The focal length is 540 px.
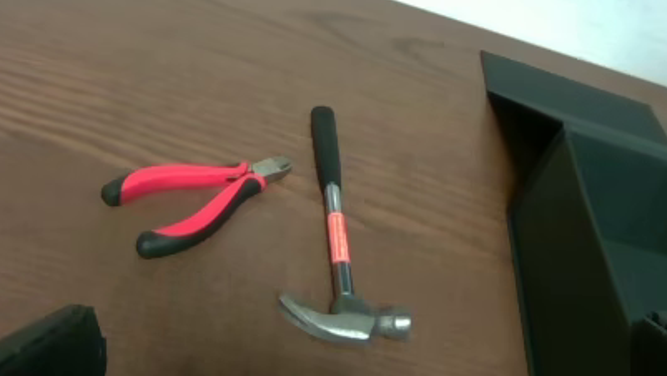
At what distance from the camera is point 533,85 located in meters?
0.523

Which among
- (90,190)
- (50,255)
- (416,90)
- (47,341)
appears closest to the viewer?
(47,341)

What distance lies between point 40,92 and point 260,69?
0.152 metres

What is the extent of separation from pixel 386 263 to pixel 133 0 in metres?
0.308

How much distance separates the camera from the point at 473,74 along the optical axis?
51.1 cm

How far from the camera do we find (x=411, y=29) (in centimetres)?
54.4

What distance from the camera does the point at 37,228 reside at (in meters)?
0.277

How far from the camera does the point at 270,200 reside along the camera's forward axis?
32.9 centimetres

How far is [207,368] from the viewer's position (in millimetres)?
249

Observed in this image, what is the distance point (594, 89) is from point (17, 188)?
527 mm

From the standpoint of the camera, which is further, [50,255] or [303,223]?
[303,223]

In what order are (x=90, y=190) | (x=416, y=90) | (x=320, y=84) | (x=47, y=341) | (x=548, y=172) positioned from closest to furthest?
1. (x=47, y=341)
2. (x=90, y=190)
3. (x=548, y=172)
4. (x=320, y=84)
5. (x=416, y=90)

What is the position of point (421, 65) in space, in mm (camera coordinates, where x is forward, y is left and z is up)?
(495, -83, 114)

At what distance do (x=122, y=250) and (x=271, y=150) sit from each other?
11.8 centimetres

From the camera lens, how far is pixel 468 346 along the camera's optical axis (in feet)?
0.952

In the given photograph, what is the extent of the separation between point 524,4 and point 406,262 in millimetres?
384

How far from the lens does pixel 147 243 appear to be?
0.276 m

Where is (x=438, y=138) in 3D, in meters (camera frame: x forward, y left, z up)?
(0.419, -0.083, 0.039)

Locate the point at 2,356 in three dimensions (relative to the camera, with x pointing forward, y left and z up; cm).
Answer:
(7.7, 4.5, -2.3)

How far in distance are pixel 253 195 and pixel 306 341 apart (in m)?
0.097

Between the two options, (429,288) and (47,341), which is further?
(429,288)

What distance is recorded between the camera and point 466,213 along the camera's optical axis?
364 mm

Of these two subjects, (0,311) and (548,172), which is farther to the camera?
(548,172)
